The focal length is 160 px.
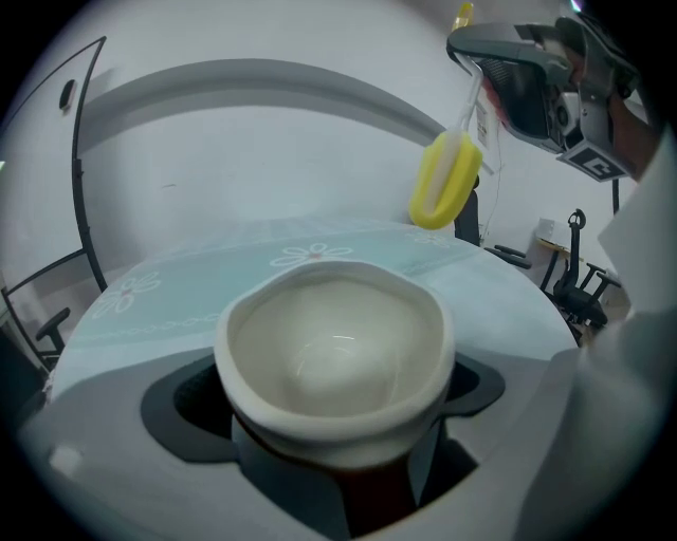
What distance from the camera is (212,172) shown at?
611 millimetres

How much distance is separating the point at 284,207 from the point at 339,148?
51.3 centimetres

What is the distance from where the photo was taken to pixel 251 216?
78.9 cm

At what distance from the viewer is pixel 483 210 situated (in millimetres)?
1979

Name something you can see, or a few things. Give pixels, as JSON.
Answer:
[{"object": "empty cup", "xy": [332, 348]}]

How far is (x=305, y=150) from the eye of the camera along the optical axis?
78.9 cm

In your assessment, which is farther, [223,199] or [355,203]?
[355,203]

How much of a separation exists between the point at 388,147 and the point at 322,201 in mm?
693

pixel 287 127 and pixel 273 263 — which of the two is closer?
pixel 273 263

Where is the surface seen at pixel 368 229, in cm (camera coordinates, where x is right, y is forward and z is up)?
(10.4, 57.5, 13.9)

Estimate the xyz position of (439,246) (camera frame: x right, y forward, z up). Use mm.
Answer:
(292, 425, 61)

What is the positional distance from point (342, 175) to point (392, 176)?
0.457 metres

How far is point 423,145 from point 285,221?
1.428 metres

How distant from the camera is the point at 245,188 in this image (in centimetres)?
72.6

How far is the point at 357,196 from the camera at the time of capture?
104.4 centimetres

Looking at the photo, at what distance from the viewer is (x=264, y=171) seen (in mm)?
739

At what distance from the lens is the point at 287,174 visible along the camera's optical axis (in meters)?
0.798

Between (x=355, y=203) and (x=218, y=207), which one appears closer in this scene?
(x=218, y=207)
